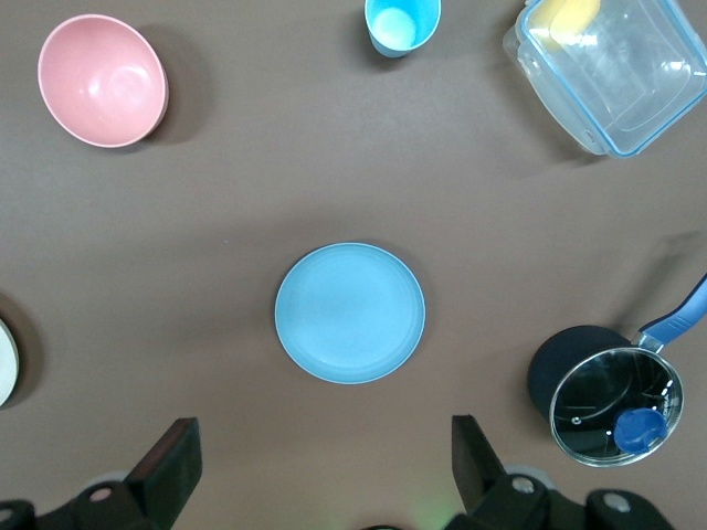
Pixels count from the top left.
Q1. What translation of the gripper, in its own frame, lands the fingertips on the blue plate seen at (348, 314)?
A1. Right: 0.2 in, then down: 2.2 in, then forward: 16.7 in

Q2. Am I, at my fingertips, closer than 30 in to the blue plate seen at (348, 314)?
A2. Yes

